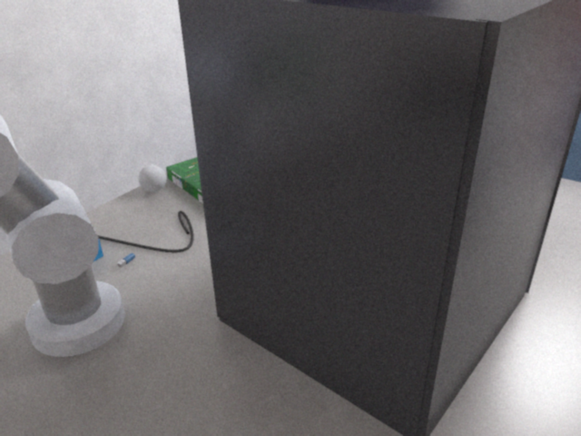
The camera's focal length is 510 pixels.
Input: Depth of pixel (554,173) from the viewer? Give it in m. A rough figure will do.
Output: roughly 0.63 metres
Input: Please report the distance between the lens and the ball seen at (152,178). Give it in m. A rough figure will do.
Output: roughly 1.04 metres
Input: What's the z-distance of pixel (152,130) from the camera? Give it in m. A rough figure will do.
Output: roughly 1.37 metres
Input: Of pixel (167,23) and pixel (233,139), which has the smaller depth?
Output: pixel (233,139)
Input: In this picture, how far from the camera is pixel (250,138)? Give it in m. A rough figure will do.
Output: roughly 0.53 metres
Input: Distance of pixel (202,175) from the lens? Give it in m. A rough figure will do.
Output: roughly 0.61 metres
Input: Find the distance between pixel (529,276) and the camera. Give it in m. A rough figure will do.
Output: roughly 0.75 metres
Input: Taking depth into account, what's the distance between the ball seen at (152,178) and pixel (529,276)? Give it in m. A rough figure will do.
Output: roughly 0.72 metres
